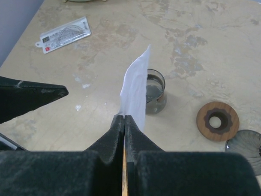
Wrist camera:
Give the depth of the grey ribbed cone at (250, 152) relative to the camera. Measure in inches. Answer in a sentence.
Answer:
The grey ribbed cone at (250, 152) sits 17.7 in from the camera.
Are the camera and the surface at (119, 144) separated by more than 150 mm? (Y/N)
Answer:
N
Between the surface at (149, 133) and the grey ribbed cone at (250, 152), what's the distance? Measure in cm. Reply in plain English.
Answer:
Straight-line distance, the surface at (149, 133) to the grey ribbed cone at (250, 152): 24.7 cm.
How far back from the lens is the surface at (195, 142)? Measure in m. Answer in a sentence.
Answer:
From the lens, the surface at (195, 142) is about 0.483 m away.
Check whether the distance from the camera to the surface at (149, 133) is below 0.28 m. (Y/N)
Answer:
N
